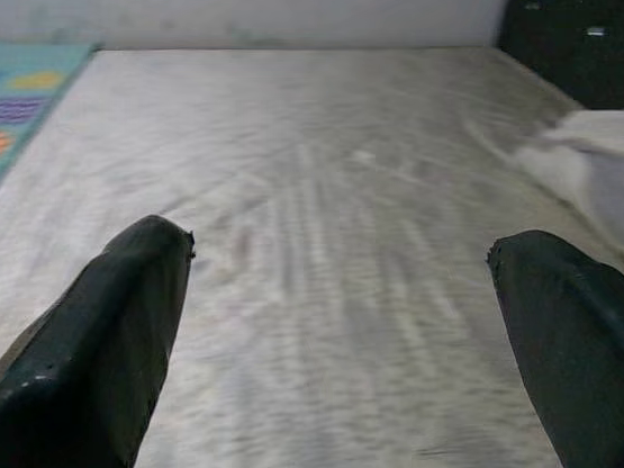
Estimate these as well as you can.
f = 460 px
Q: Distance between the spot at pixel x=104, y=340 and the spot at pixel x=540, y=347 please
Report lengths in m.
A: 0.075 m.
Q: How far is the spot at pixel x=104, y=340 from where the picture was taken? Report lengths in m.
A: 0.062 m.
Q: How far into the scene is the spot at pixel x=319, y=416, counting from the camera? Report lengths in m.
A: 0.465 m.
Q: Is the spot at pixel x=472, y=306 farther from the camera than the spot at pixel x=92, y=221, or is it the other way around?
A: The spot at pixel x=92, y=221.
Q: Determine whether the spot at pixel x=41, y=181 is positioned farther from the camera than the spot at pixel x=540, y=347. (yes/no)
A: Yes.
